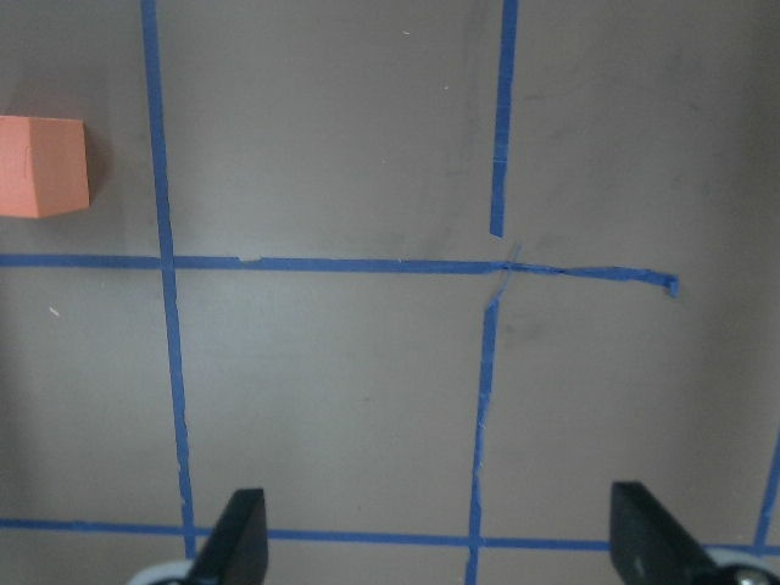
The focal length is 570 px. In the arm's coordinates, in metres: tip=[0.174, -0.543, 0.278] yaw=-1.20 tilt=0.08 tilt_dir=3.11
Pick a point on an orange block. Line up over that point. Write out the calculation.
Orange block: pixel (42, 149)
Spot straight below the gripper: (423, 305)
Gap right in the image ≈ -0.245 m
Gap up in the image ≈ 0.118 m
Image right, in the arm's axes = (cos(yaw), sin(yaw)) = (cos(-1.20), sin(-1.20)) = (0.362, -0.932)
Image up, in the arm's axes = (-sin(yaw), cos(yaw)) = (0.932, 0.362)
Move = gap right * image right + gap up * image up = -0.245 * (0.362, -0.932) + 0.118 * (0.932, 0.362) = (0.021, 0.271) m
Goal = tip + move = (0.174, -0.543) + (0.021, 0.271) = (0.195, -0.272) m
Distance to move = sqrt(0.021^2 + 0.271^2) = 0.272 m
Lined up before moving (within 0.02 m)? 0.272 >= 0.02, so no
